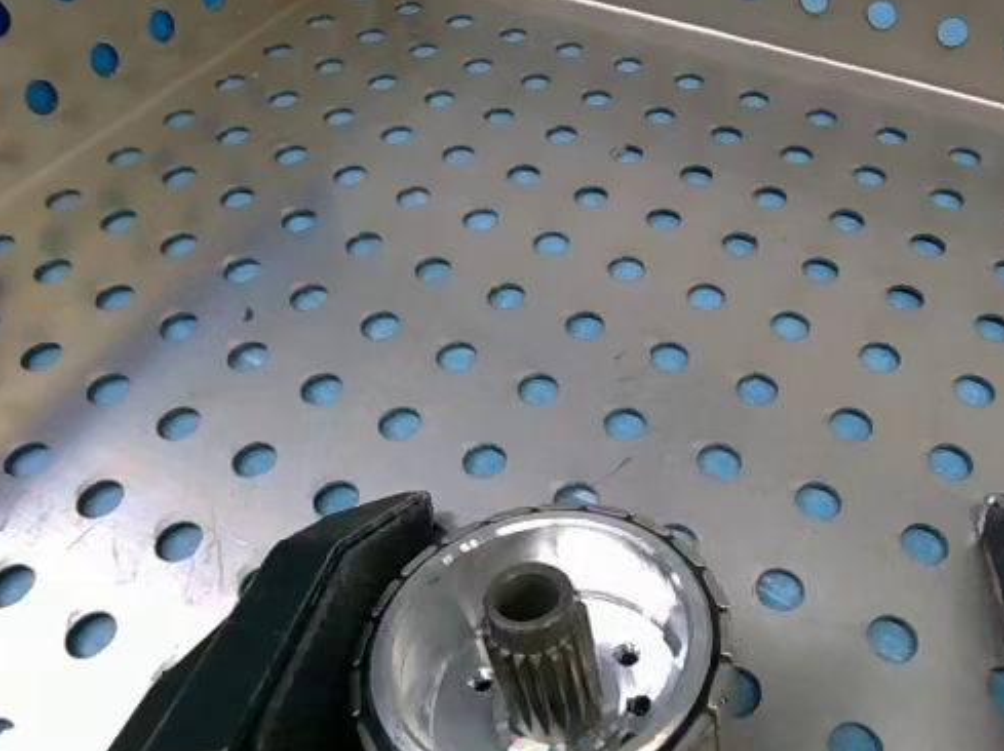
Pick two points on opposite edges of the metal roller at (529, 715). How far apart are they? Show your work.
Actual span ≈ 3.3 cm
Edges: (358, 715), (721, 715)
Span in the image = 721 − 358 = 363 px
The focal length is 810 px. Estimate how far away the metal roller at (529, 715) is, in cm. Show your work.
Distance from the camera = focal length × actual span ÷ span in the image = 810 × 3.3 ÷ 363 = 7.4 cm
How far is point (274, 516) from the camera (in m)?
0.111
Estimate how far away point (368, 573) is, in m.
0.086
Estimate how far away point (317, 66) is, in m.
0.182
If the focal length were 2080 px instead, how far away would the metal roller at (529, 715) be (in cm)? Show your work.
Distance from the camera = focal length × actual span ÷ span in the image = 2080 × 3.3 ÷ 363 = 18.9 cm
